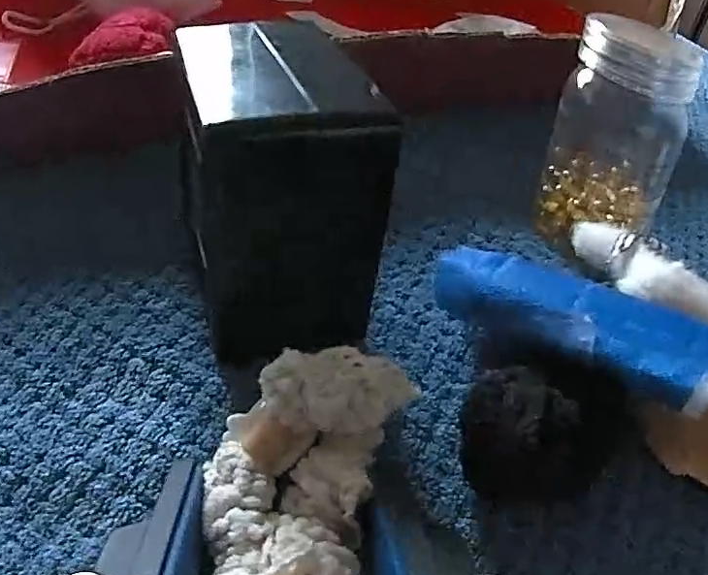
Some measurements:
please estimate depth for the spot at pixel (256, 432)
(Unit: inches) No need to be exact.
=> The camera is 5 inches from the spot at pixel (256, 432).
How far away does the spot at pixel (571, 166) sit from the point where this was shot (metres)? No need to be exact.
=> Its depth is about 0.19 metres.
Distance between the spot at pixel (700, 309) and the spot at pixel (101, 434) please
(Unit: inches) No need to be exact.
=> ~6 inches
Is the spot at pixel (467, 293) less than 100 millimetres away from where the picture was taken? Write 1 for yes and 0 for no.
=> 0
